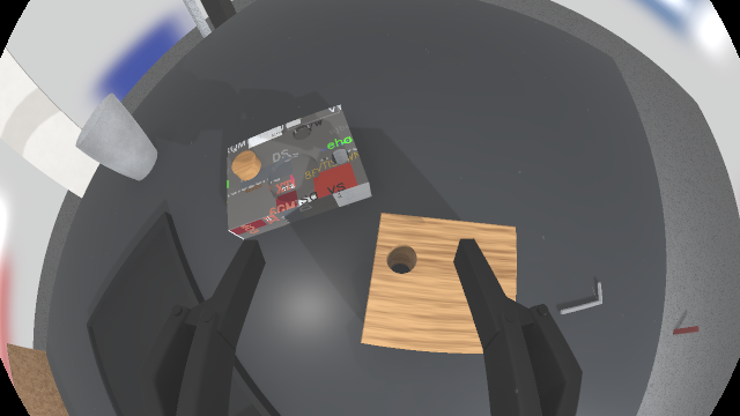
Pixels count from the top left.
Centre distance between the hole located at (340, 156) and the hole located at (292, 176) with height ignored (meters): 0.044
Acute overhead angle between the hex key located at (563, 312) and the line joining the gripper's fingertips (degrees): 2
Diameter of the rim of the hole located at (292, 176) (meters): 0.048
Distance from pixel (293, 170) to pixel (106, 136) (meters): 0.277
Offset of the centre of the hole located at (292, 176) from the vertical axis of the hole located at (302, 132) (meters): 0.049
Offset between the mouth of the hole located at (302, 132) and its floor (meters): 0.005
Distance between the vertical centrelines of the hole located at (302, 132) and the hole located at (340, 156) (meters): 0.052
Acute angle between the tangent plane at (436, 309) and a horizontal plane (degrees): 0
